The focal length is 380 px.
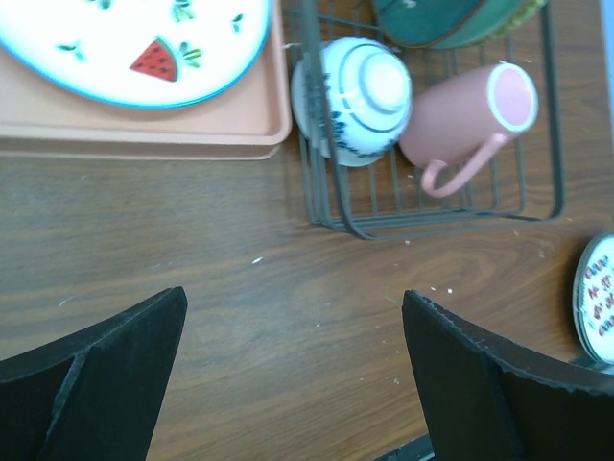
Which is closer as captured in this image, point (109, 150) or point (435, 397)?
point (435, 397)

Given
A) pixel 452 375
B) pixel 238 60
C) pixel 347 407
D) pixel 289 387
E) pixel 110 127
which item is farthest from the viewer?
pixel 347 407

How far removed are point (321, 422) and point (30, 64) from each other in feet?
1.206

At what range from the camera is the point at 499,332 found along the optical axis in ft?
1.577

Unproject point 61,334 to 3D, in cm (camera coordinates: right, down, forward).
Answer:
(-18.3, 7.3, 26.8)

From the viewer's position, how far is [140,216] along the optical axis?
294 millimetres

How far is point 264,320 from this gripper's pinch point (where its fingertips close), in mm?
201

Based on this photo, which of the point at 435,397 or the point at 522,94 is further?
the point at 522,94

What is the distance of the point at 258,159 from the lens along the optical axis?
1.112 feet

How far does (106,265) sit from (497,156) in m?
0.465

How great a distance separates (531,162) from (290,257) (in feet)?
1.266

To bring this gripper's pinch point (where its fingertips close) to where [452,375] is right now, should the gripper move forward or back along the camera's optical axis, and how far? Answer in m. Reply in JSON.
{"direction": "back", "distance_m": 0.052}

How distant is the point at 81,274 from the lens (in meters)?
0.275

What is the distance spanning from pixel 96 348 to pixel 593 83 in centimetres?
76.2

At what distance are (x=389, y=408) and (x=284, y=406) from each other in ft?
0.411

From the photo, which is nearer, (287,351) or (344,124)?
(344,124)

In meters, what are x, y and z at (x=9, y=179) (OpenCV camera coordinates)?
(-0.211, -0.038, 0.256)

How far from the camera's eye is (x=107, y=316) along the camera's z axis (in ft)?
0.925

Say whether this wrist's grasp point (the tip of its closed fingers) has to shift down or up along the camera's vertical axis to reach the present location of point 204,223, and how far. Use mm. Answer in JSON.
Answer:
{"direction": "up", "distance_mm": 33}

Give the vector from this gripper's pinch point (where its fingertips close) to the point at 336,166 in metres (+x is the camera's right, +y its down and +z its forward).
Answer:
(0.023, -0.069, 0.100)

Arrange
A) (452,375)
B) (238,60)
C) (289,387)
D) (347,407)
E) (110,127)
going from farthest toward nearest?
(347,407) > (289,387) > (238,60) > (110,127) > (452,375)

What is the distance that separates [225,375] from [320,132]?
0.732 feet

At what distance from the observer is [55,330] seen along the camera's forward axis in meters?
0.267

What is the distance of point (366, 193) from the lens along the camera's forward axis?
389 mm

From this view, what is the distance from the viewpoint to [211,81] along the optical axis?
28.9 centimetres

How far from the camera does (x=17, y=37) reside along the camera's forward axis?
234 millimetres

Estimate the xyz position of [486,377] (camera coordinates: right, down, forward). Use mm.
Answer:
(37, 30, 78)
